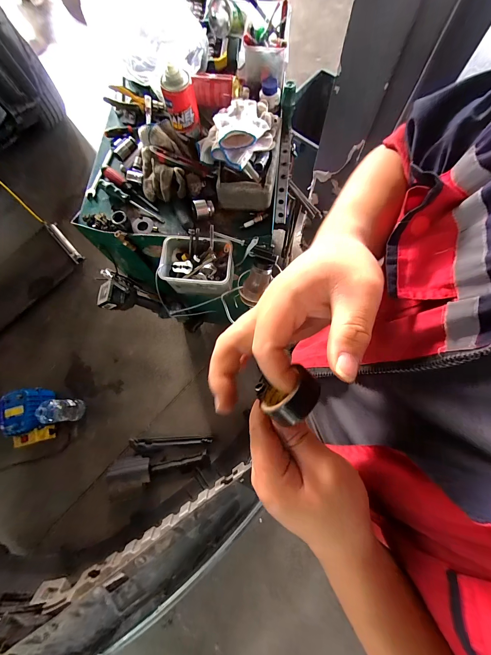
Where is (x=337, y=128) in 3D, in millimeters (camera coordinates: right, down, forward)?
(305, -657, 890)

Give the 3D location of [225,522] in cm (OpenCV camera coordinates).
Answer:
(-5.5, 53.5, 74.0)

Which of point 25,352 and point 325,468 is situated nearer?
point 325,468

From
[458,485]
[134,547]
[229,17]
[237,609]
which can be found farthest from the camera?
[237,609]

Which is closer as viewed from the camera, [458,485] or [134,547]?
[458,485]

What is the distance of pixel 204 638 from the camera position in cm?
116.2

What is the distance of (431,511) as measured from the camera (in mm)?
188

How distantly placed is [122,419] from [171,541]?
81.8cm

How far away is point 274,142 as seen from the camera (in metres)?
0.604

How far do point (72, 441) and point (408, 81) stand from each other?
74.87 inches

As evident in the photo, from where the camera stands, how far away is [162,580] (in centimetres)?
72.6

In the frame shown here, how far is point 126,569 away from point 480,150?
3.330 feet

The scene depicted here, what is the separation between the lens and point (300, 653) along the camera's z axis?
1.197 meters

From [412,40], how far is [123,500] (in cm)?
179.2

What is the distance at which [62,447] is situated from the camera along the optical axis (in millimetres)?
1369

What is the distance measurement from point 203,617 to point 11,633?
70.5 cm

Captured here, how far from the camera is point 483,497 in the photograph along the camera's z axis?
0.156m

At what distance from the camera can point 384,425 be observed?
0.838ft

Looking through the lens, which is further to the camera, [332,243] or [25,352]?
[25,352]

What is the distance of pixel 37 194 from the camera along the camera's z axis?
1862mm

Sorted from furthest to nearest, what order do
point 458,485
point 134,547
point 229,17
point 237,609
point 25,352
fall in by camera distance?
1. point 25,352
2. point 237,609
3. point 134,547
4. point 229,17
5. point 458,485

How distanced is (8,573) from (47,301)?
52.27 inches

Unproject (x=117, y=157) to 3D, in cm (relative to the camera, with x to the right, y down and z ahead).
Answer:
(-33.0, -43.5, 69.3)
